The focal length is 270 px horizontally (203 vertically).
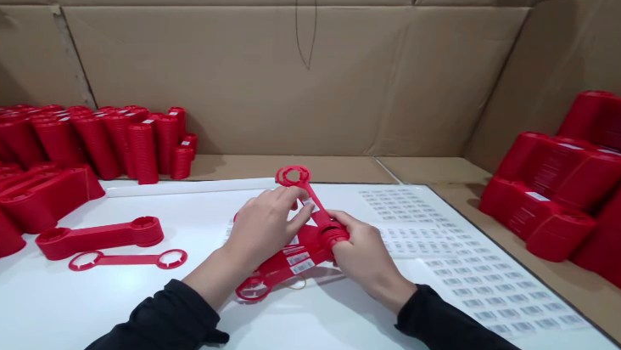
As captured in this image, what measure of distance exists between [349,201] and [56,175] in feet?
1.71

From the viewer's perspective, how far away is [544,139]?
0.48m

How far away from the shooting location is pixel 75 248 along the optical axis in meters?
0.34

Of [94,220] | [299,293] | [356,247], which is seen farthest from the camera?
[94,220]

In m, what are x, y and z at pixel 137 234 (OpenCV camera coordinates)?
(-0.242, 0.112, 0.362)

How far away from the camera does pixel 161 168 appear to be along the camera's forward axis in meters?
0.57

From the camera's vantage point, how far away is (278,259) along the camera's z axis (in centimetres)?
33.0

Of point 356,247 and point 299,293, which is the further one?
point 299,293

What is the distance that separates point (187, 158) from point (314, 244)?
1.244ft

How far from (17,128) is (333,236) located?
2.096 ft

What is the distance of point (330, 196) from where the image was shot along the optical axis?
0.55 metres

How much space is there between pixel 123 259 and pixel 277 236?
0.751 ft

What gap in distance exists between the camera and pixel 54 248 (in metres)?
0.33

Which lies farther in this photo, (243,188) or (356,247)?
(243,188)

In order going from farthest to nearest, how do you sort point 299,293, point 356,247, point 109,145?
point 109,145 > point 299,293 > point 356,247

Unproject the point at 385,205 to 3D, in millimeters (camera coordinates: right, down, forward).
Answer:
(133, 72, 537)

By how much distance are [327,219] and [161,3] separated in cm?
67.4

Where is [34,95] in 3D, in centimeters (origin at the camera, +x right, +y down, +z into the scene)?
(-68.4, -25.9, 56.6)

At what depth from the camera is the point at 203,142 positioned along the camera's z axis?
2.241 feet

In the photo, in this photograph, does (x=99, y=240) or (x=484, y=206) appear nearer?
(x=99, y=240)

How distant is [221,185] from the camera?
1.852 feet

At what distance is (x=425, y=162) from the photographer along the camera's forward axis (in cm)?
122.1

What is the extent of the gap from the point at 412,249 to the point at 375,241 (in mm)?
139
